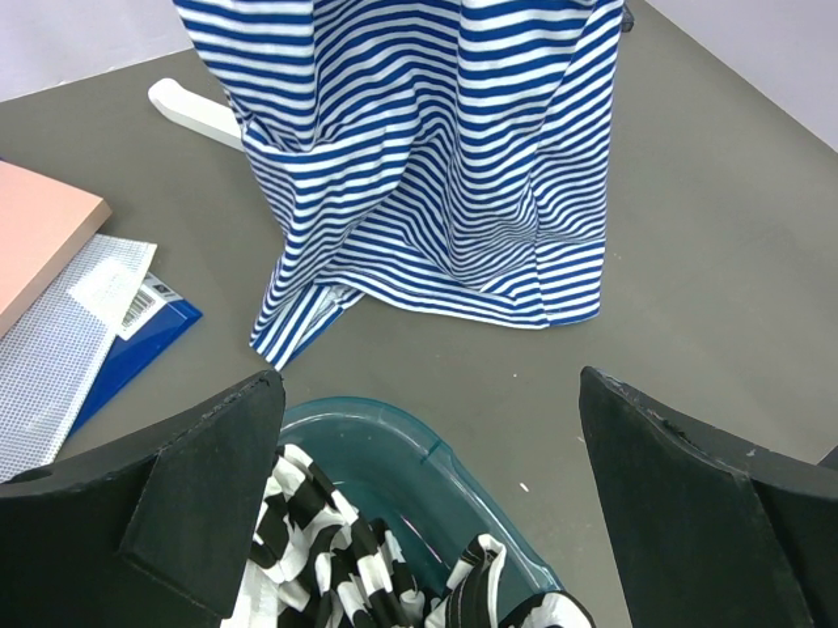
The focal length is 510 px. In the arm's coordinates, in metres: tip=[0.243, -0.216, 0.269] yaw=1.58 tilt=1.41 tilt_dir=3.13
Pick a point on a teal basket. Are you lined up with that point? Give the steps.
Teal basket: pixel (400, 474)
Going straight down, the gripper lands at: (397, 514)
Gap right in the image ≈ -0.001 m
Gap up in the image ≈ 0.018 m
Image right, in the arm's axes = (cos(yaw), sin(yaw)) = (cos(1.58), sin(1.58)) = (-0.009, 1.000)
Image up, in the arm's axes = (-sin(yaw), cos(yaw)) = (-1.000, -0.009)
Move = gap right · image right + gap up · image up = -0.001 · (-0.009, 1.000) + 0.018 · (-1.000, -0.009) = (-0.018, -0.001) m
Target = tip + move = (0.243, -0.216) + (-0.018, -0.001) = (0.225, -0.217) m
Distance to move = √((-0.018)² + (-0.001)²) = 0.018 m
Lined up (within 0.02 m)? 0.018 < 0.02, so yes
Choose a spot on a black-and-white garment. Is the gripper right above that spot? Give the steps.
Black-and-white garment: pixel (327, 568)
Going straight down, the gripper lands at: (397, 514)
Gap right in the image ≈ -0.038 m
Gap up in the image ≈ -0.039 m
Image right, in the arm's axes = (cos(yaw), sin(yaw)) = (cos(1.58), sin(1.58)) = (-0.009, 1.000)
Image up, in the arm's axes = (-sin(yaw), cos(yaw)) = (-1.000, -0.009)
Move = gap right · image right + gap up · image up = -0.038 · (-0.009, 1.000) + (-0.039) · (-1.000, -0.009) = (0.039, -0.038) m
Target = tip + move = (0.243, -0.216) + (0.039, -0.038) = (0.282, -0.254) m
Distance to move = √(0.039² + (-0.038)²) = 0.054 m
Lined up (within 0.02 m)? 0.054 ≥ 0.02, so no
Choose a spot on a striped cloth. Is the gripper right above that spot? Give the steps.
Striped cloth: pixel (426, 136)
Going straight down, the gripper lands at: (397, 514)
Gap right in the image ≈ 0.004 m
Gap up in the image ≈ 0.187 m
Image right, in the arm's axes = (cos(yaw), sin(yaw)) = (cos(1.58), sin(1.58)) = (-0.009, 1.000)
Image up, in the arm's axes = (-sin(yaw), cos(yaw)) = (-1.000, -0.009)
Move = gap right · image right + gap up · image up = 0.004 · (-0.009, 1.000) + 0.187 · (-1.000, -0.009) = (-0.187, 0.002) m
Target = tip + move = (0.243, -0.216) + (-0.187, 0.002) = (0.056, -0.214) m
Distance to move = √((-0.187)² + 0.002²) = 0.187 m
Lined up (within 0.02 m)? 0.187 ≥ 0.02, so no
